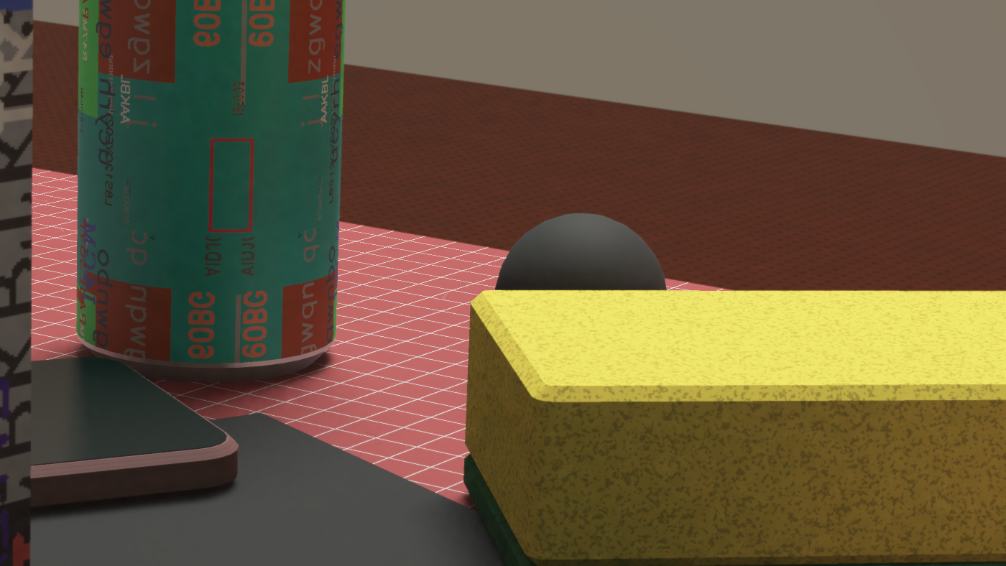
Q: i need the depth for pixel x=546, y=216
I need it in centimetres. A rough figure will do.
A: Somewhere near 444cm.
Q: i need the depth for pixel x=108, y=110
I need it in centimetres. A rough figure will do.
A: Somewhere near 58cm.
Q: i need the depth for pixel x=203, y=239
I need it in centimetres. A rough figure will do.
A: Somewhere near 58cm.
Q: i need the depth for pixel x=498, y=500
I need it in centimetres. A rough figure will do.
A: Somewhere near 48cm.
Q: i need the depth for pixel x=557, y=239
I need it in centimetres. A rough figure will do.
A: Somewhere near 58cm.
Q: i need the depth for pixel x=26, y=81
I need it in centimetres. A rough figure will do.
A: Somewhere near 33cm.
